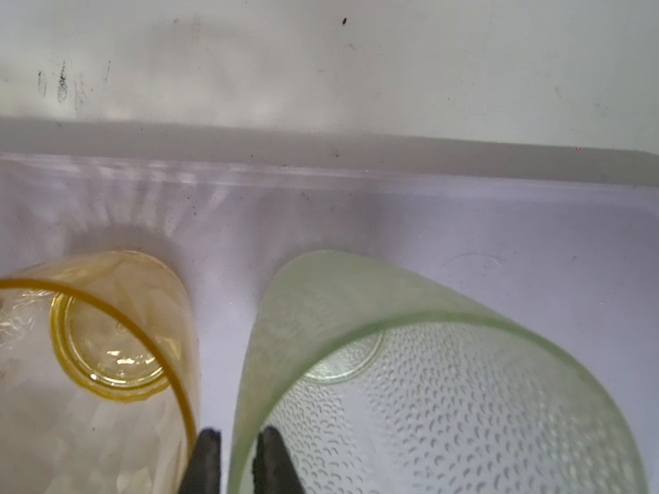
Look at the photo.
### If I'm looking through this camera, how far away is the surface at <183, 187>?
Approximately 7.0 inches

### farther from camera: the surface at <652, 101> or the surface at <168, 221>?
The surface at <652, 101>

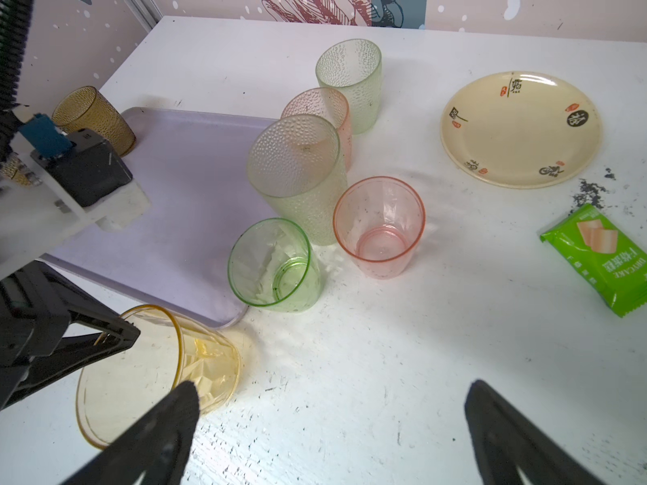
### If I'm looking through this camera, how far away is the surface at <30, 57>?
Approximately 20.7 inches

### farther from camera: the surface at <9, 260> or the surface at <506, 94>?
The surface at <506, 94>

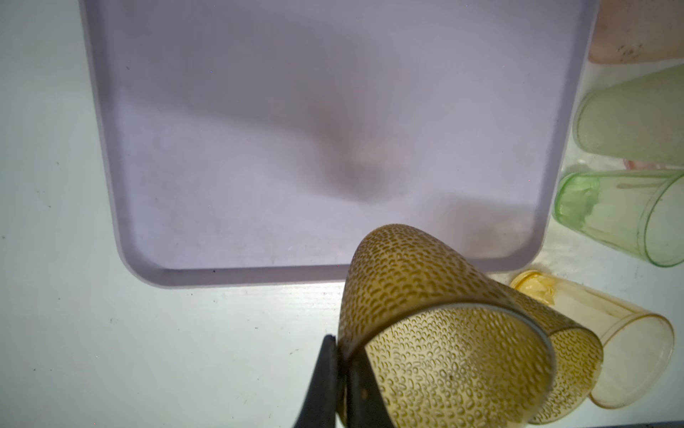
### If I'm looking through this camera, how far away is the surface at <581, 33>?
Approximately 8.3 inches

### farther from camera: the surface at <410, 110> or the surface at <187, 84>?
The surface at <410, 110>

